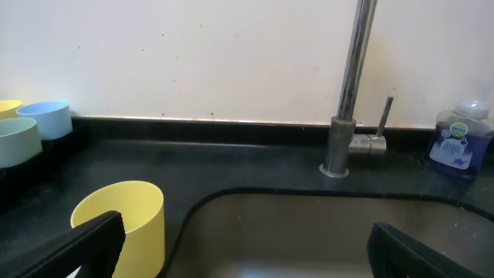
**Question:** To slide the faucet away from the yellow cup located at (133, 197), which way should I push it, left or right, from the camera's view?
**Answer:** right

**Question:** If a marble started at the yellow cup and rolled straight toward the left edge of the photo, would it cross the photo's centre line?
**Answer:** no

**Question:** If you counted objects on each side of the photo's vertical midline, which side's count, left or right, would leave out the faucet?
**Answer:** left

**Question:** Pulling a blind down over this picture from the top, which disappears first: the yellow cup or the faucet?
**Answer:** the faucet

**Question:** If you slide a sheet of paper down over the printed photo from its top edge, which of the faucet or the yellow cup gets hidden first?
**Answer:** the faucet

